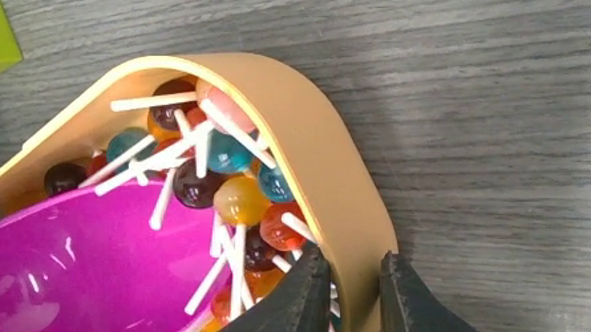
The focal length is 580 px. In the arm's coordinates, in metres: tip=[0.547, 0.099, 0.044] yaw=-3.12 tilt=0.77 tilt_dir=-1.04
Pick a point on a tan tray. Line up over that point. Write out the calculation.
Tan tray: at (291, 112)
Where the gripper would land: (391, 238)
Gap right in the image ≈ -0.012 m
Gap up in the image ≈ 0.039 m
Image right, in the arm's axes = (cos(yaw), sin(yaw)) = (cos(-3.12), sin(-3.12)) = (-1.000, -0.022)
Image up, in the arm's axes = (-sin(yaw), cos(yaw)) = (0.022, -1.000)
Move = gap right · image right + gap up · image up = -0.012 · (-1.000, -0.022) + 0.039 · (0.022, -1.000) = (0.013, -0.039) m
New position = tip + move = (0.547, 0.099) + (0.013, -0.039) = (0.560, 0.060) m
Distance to move = √(0.013² + (-0.039)²) = 0.041 m
Lined up to begin with (within 0.02 m)? 0.041 ≥ 0.02, so no
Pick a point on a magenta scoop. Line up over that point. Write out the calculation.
Magenta scoop: at (68, 282)
Where the gripper would land: (391, 238)
Gap right in the image ≈ -0.108 m
Gap up in the image ≈ -0.022 m
Image right, in the arm's axes = (cos(yaw), sin(yaw)) = (cos(-3.12), sin(-3.12)) = (-1.000, -0.022)
Image up, in the arm's axes = (-sin(yaw), cos(yaw)) = (0.022, -1.000)
Move = gap right · image right + gap up · image up = -0.108 · (-1.000, -0.022) + (-0.022) · (0.022, -1.000) = (0.108, 0.024) m
New position = tip + move = (0.547, 0.099) + (0.108, 0.024) = (0.655, 0.123) m
Distance to move = √(0.108² + 0.024²) = 0.111 m
Lined up to begin with (within 0.02 m)? 0.111 ≥ 0.02, so no
